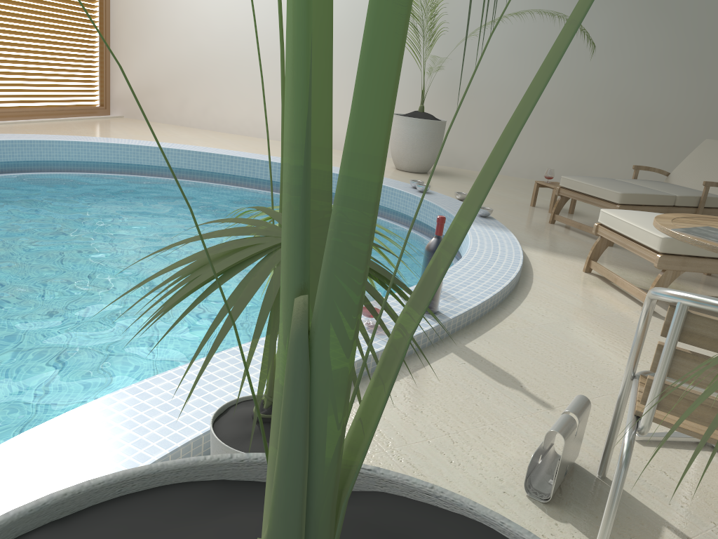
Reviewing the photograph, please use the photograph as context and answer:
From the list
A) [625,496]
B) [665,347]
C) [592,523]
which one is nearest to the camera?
[665,347]

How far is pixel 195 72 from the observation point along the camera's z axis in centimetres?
897

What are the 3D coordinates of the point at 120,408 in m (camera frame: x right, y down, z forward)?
(-0.67, 0.39, 1.76)

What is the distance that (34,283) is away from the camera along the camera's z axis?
11.3 ft

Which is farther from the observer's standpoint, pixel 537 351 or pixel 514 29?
pixel 514 29

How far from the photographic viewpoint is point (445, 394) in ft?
7.35

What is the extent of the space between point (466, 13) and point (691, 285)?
5.14 meters

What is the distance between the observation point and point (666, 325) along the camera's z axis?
1.31 meters

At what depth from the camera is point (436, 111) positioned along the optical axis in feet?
27.2

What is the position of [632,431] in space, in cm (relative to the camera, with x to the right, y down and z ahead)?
(63, 37, 143)

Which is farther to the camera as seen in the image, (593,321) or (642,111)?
(642,111)

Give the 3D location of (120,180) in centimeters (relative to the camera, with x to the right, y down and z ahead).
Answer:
(-241, -90, 629)

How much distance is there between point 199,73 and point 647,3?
5.95 metres

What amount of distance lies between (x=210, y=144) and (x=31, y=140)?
2.18 meters

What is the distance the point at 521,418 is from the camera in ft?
7.01

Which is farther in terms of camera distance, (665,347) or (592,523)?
(592,523)

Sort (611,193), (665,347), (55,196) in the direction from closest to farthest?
(665,347), (611,193), (55,196)

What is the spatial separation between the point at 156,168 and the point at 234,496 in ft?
21.4

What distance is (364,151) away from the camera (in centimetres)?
24

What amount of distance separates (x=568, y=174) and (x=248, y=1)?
491 centimetres

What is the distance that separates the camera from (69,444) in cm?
158

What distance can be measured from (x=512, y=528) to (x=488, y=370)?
1894mm

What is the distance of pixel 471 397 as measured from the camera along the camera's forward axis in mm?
2239
